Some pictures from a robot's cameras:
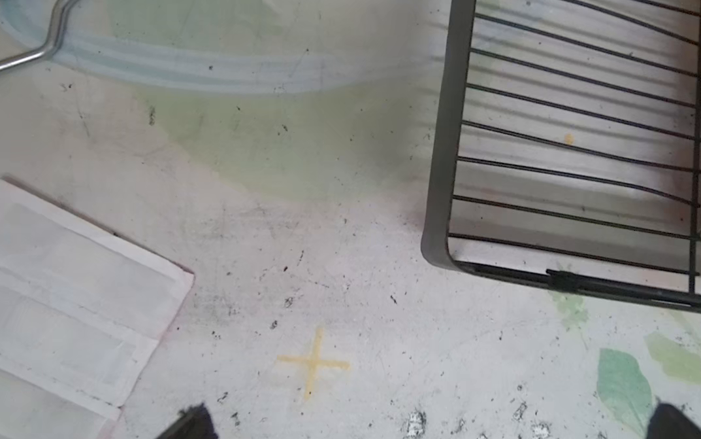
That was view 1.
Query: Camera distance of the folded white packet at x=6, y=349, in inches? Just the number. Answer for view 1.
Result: 8.6
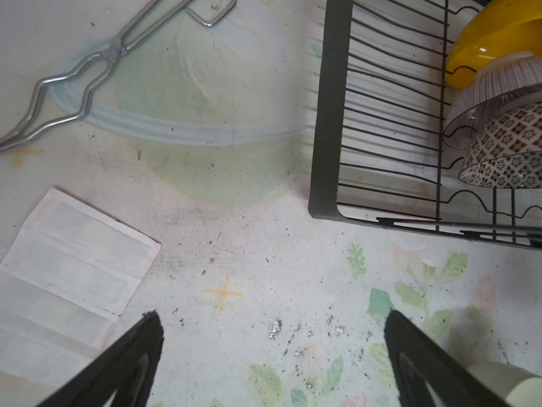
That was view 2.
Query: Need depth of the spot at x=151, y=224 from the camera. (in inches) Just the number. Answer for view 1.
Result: 8.8
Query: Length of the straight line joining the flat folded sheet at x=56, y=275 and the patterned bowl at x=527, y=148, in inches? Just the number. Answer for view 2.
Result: 15.0
